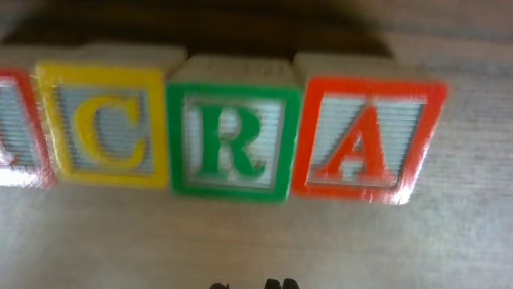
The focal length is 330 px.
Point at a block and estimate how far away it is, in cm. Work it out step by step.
Location: (374, 100)
Endpoints: (301, 124), (433, 135)
Apparent span = sqrt((433 - 301)**2 + (135 - 124)**2) = 132 px
Real span ~ 2.8 cm
Depth = focal length * real span / apparent span = 330 * 2.8 / 132 = 7.0 cm
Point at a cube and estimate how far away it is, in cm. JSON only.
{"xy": [101, 86], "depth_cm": 6.9}
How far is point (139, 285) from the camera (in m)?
0.146
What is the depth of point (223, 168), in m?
0.077
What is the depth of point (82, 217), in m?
0.128
